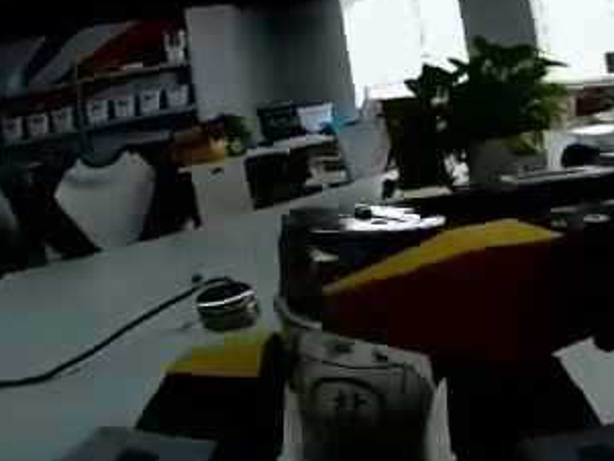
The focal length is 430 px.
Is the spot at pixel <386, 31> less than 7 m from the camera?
Yes.
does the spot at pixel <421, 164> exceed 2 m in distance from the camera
No.
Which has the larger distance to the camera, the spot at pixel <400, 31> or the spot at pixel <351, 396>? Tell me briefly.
I think the spot at pixel <400, 31>.
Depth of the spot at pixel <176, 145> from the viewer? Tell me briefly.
Close to 3.01 m.
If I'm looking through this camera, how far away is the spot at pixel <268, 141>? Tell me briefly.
I'd estimate 3.40 m.
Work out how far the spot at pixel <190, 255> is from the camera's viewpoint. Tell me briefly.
About 0.94 m from the camera.
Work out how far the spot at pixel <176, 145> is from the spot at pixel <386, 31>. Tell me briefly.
Close to 2.14 m.
